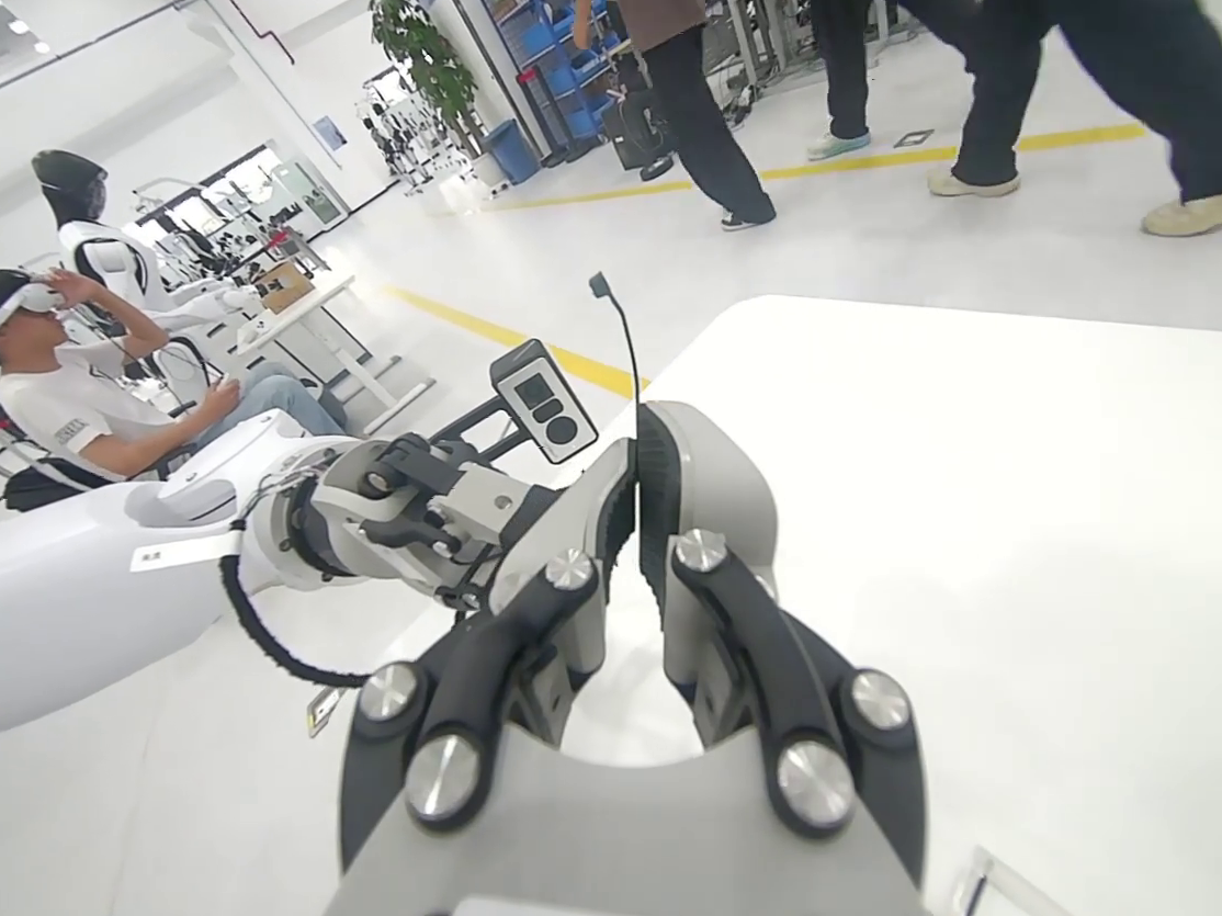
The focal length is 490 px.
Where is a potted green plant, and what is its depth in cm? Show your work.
Location: (403, 25)
Edge pixels: (412, 84), (454, 50)
Size in pixels = √((454 - 412)² + (84 - 50)²) = 54 px
True size ≈ 50.5 cm
Depth = focal length · true size / size in pixels = 490 · 50.5 / 54 = 458.2 cm
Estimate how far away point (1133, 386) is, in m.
0.302
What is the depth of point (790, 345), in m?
0.481
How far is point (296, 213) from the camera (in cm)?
526.5
